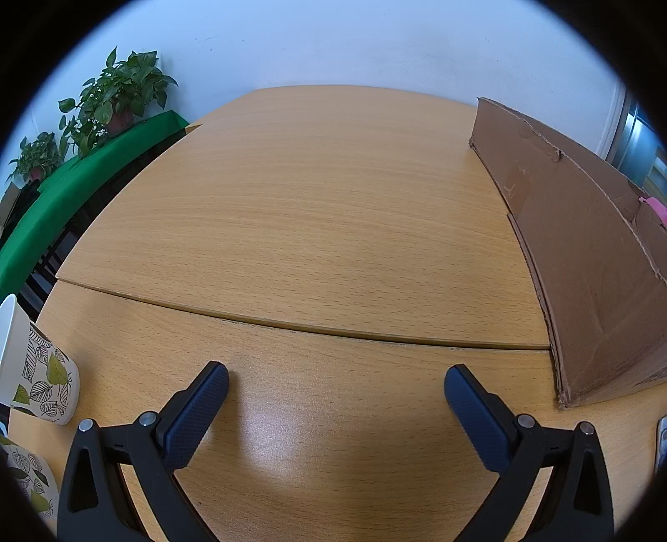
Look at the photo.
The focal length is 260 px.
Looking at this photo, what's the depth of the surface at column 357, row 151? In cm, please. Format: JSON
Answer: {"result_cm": 25.0}
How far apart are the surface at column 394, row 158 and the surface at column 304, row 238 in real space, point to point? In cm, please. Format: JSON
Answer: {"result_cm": 15.3}
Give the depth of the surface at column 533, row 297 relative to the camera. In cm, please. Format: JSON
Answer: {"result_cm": 13.9}
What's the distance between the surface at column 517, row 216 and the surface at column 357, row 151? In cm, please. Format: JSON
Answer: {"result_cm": 17.6}
